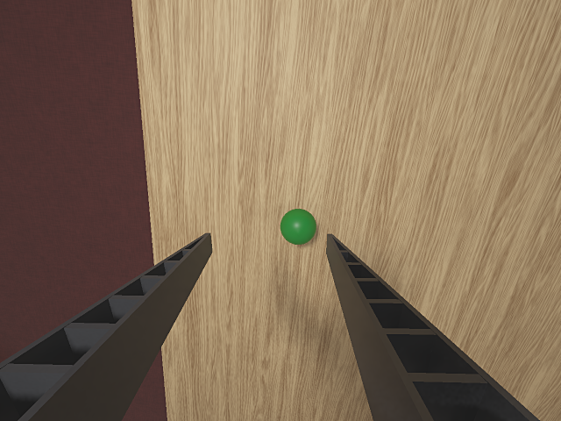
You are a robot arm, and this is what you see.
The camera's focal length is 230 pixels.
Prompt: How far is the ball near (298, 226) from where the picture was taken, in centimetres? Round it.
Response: 25 cm

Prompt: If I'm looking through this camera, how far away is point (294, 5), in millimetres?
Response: 229 mm

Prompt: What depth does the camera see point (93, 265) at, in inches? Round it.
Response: 50 in

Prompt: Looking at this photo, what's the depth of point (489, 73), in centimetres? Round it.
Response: 24 cm

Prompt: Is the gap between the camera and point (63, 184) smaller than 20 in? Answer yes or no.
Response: no

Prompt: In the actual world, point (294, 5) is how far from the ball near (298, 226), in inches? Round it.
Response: 9 in

